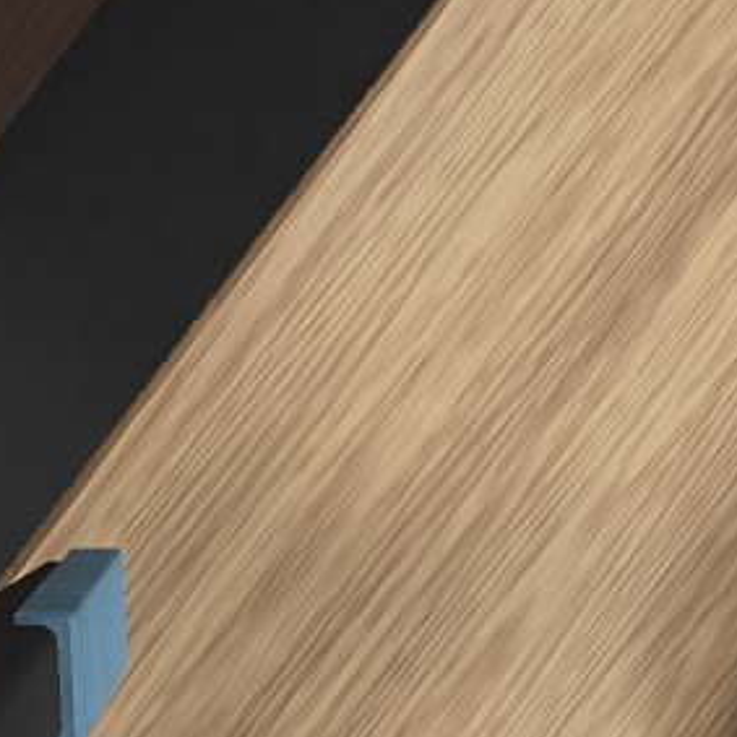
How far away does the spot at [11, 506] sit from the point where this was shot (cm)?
Approximately 105.5 cm.

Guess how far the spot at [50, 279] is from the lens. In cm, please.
It's about 101.6 cm away.

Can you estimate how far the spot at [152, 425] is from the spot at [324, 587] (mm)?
They're about 60 mm apart.

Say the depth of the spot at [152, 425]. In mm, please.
228 mm.

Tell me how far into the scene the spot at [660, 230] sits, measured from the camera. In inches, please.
9.3 in from the camera.

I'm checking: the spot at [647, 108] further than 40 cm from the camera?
No

